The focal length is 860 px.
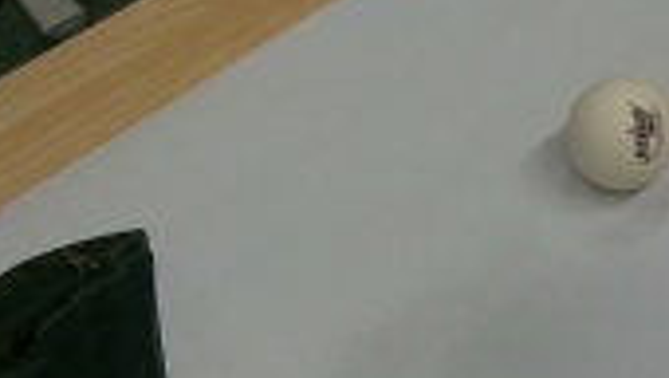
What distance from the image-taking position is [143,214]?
34.7cm

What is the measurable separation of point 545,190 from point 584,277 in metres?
0.040

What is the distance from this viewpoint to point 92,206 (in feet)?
1.167

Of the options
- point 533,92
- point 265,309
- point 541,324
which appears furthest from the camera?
point 533,92

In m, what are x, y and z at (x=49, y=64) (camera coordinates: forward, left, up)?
(0.447, 0.132, 0.058)

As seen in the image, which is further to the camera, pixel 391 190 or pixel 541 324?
pixel 391 190

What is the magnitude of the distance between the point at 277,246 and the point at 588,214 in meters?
0.114

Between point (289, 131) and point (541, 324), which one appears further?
point (289, 131)

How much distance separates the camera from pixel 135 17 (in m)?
0.456

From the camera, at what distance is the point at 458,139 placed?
335 millimetres

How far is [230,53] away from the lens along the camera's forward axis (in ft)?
1.399

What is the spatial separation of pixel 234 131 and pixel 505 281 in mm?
134

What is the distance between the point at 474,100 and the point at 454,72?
1.8 centimetres

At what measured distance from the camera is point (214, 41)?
43.4cm

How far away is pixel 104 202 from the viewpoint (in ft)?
1.166

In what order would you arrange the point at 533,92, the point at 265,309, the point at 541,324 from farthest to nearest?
1. the point at 533,92
2. the point at 265,309
3. the point at 541,324

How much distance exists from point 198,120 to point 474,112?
0.114 metres

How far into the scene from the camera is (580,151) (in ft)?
0.945

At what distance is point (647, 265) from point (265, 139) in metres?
0.160

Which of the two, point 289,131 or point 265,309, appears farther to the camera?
point 289,131

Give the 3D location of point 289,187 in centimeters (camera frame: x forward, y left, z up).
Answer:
(33.9, 1.6, 0.0)

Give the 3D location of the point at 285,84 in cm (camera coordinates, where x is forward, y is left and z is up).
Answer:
(37.5, 1.9, 4.3)

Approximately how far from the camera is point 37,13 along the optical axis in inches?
58.43
